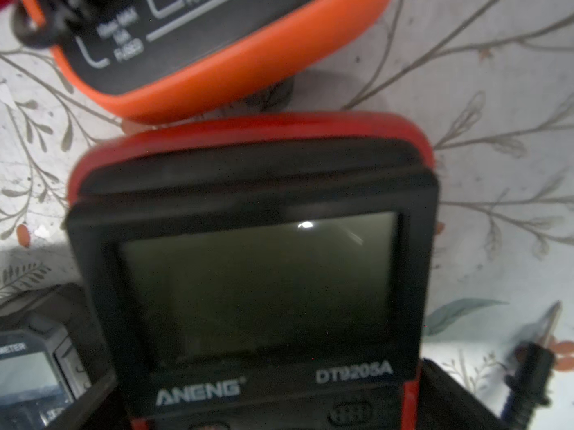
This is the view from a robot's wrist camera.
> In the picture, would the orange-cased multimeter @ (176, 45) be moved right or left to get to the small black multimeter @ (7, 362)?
left
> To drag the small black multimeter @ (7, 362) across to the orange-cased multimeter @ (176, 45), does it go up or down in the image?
up
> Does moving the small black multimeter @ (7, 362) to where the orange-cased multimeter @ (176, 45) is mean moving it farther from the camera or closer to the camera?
closer
